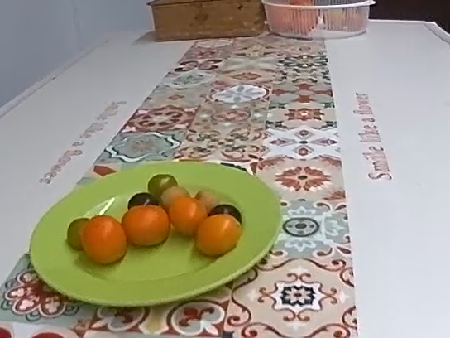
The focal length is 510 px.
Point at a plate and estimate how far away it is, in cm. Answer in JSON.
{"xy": [173, 271], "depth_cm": 40.7}
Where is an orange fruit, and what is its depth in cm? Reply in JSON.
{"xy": [103, 240], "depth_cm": 40.6}
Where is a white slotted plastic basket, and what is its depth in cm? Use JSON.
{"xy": [324, 12], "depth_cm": 101.5}
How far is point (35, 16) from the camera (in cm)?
182.4
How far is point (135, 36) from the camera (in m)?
1.312
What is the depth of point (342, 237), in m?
0.425
